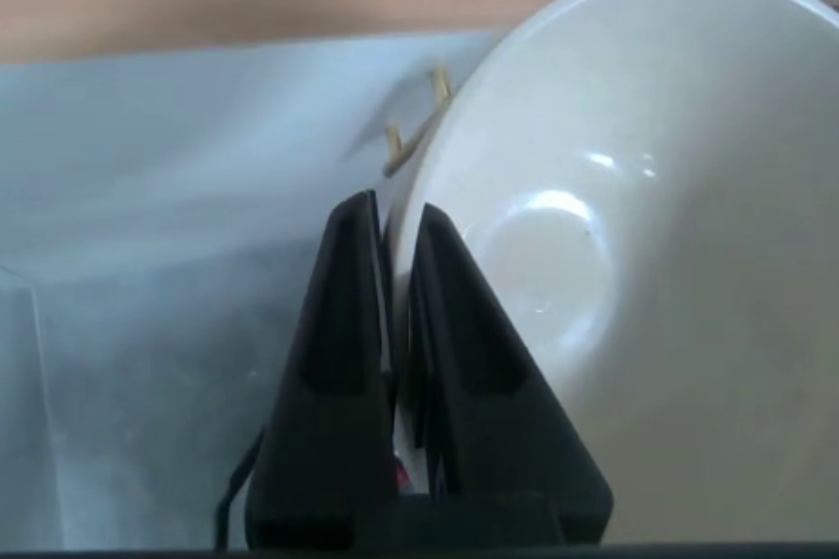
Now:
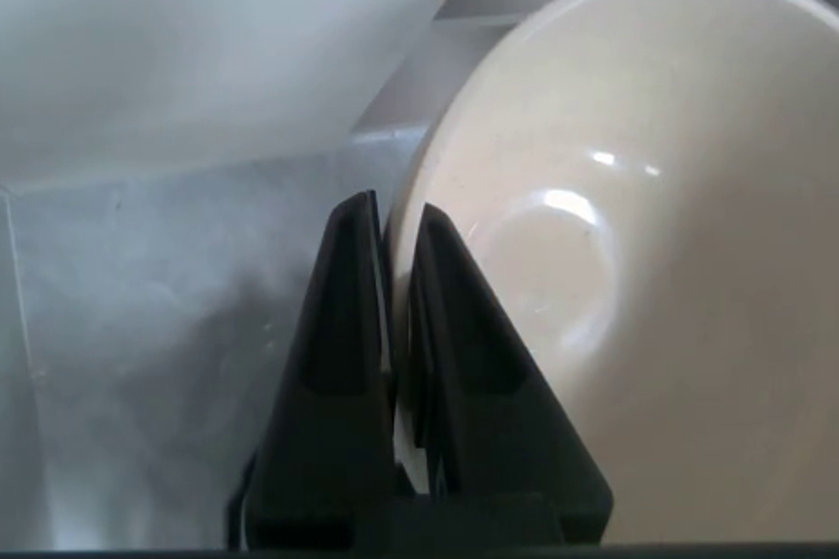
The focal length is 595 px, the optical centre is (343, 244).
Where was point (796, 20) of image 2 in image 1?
moved
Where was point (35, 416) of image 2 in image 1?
[53, 476]
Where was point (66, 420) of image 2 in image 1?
[80, 479]
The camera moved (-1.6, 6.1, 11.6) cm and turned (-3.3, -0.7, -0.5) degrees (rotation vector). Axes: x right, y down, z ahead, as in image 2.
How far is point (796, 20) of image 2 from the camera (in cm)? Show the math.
In image 1: it moved, so can't triangulate
Depth by eye: about 12.1 cm
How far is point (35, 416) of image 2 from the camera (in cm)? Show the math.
In image 1: (53, 476)
Lens distortion: small
Without the rotation = (53, 476) rotated by (3.3, 0.7, 0.5) degrees = (66, 434)
Shift in x = 66 - 35 = 31 px
Pixels from centre = 66 - 343 = -277 px
Depth = (focal length * move right - pixels from centre * move ahead) / shift = (595 * (-1.6) - (-277) * 11.6) / 31 = (-952 - (-3213.2)) / 31 = 2261.2 / 31 = 72.9 cm
